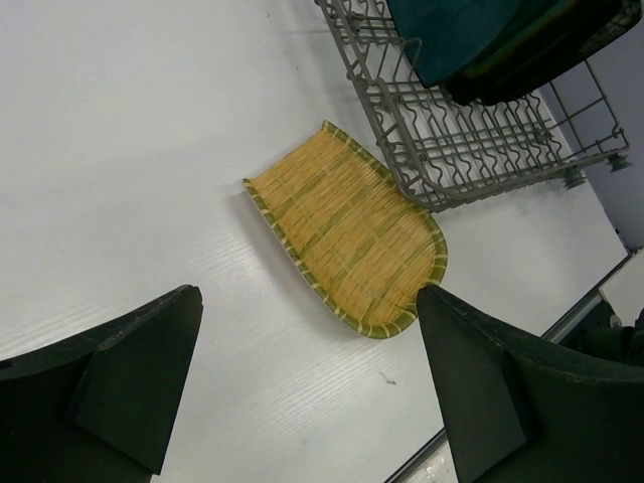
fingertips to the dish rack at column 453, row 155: 42.8 cm
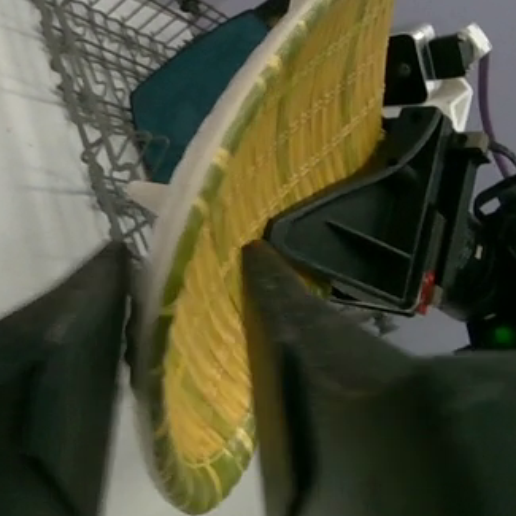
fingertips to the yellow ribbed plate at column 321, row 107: 11.8 cm
